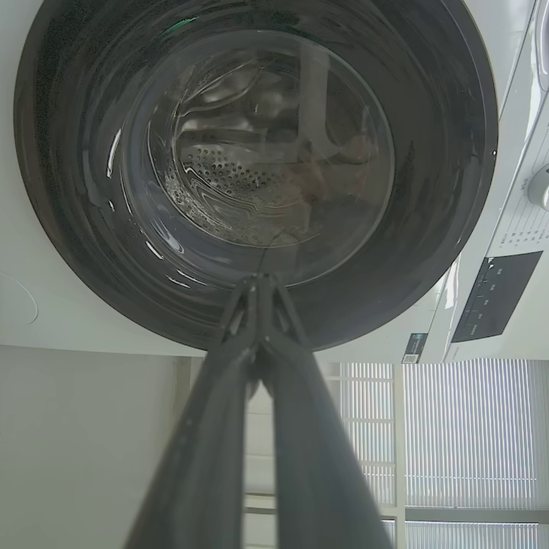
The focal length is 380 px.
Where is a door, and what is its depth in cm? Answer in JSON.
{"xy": [86, 228], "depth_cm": 44.2}
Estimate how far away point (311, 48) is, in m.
0.370
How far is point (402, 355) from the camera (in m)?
0.577
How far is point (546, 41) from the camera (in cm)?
34.2
